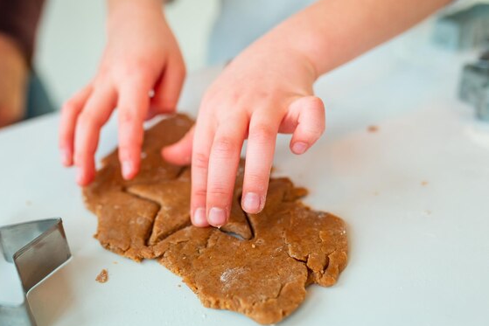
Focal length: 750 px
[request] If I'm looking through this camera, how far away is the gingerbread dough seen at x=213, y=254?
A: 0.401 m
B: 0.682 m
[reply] A: 0.401 m
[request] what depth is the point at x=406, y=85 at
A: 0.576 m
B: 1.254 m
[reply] A: 0.576 m
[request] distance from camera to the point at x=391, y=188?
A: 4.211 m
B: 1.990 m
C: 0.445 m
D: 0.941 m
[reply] C: 0.445 m
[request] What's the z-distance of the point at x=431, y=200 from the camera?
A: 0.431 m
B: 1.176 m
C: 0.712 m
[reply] A: 0.431 m
